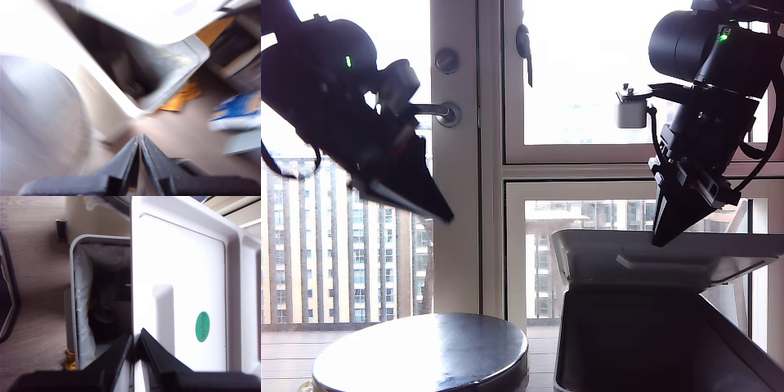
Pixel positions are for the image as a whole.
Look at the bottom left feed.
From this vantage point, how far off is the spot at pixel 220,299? 248 mm
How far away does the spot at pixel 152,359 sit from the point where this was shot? 87 mm
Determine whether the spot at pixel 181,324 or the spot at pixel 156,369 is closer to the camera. the spot at pixel 156,369
